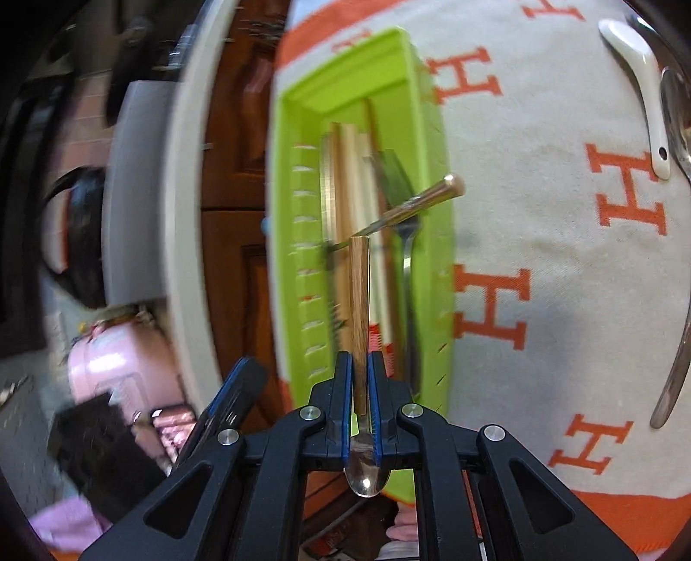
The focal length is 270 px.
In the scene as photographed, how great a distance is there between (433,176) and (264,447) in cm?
12.8

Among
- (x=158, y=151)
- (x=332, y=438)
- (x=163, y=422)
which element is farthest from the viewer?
(x=163, y=422)

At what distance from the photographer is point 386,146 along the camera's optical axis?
6.32 inches

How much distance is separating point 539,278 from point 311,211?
0.16 m

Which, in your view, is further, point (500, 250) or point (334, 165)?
point (334, 165)

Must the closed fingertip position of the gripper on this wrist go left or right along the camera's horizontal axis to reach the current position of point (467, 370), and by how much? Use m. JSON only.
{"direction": "right", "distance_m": 0.069}

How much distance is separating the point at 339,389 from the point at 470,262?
103mm

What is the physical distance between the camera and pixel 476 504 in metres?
0.05

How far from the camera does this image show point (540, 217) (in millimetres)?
112

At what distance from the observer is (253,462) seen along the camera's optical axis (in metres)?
0.06

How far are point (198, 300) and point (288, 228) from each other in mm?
175

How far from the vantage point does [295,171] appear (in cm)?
17.8

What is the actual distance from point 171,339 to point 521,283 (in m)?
0.45

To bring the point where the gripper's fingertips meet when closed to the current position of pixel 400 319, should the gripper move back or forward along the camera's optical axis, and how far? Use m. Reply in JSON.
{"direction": "forward", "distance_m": 0.042}

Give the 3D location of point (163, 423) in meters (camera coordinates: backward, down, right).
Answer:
(-0.286, 0.192, -0.291)

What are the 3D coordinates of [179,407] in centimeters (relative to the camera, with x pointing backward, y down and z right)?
(-31.9, 17.4, -27.7)

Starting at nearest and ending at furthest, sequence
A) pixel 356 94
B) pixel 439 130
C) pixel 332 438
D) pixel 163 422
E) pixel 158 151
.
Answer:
pixel 332 438, pixel 439 130, pixel 356 94, pixel 158 151, pixel 163 422

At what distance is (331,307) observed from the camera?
0.690 ft

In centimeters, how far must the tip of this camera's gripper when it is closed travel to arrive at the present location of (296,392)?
8.9

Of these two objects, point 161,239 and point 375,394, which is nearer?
point 375,394

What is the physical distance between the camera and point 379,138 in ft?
0.53

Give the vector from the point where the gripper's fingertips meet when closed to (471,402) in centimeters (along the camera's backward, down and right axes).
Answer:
(-2.5, 3.4, 7.4)

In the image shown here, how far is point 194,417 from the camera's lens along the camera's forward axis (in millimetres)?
317

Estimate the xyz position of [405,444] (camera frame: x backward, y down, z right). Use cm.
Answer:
(-6.8, 4.3, 1.4)

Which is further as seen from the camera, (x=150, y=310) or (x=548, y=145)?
(x=150, y=310)

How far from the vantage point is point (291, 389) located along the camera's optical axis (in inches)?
7.53
